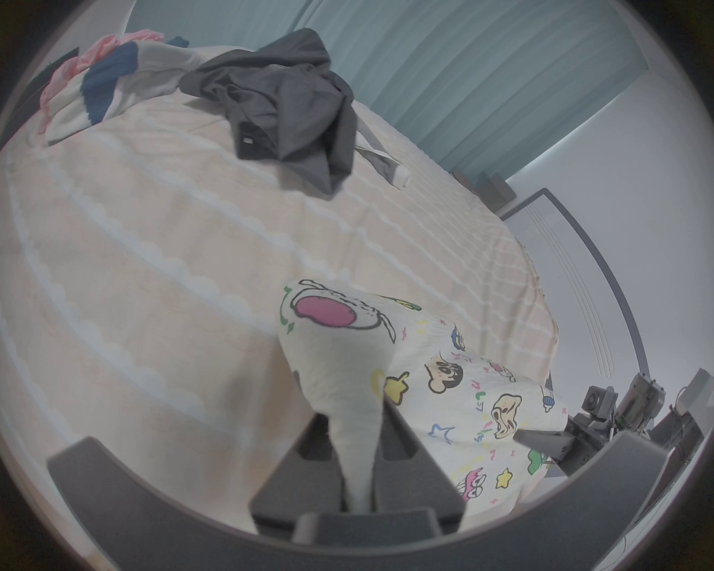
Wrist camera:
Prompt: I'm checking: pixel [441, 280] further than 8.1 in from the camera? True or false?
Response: True.

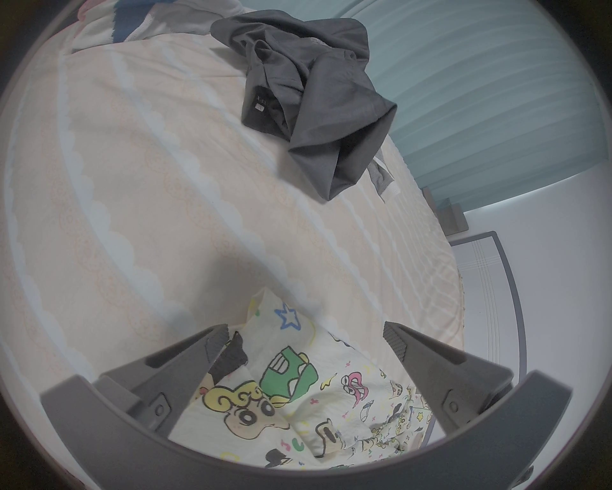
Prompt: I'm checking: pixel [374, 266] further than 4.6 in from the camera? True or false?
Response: True.

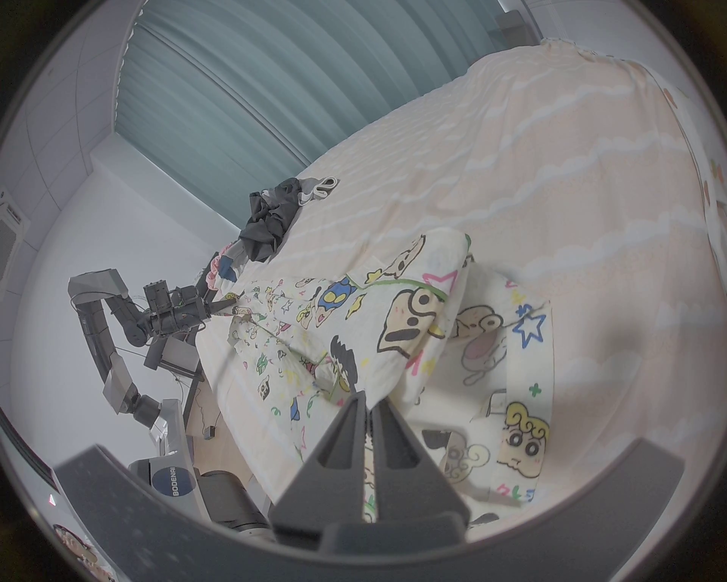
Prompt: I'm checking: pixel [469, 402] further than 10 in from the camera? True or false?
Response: False.

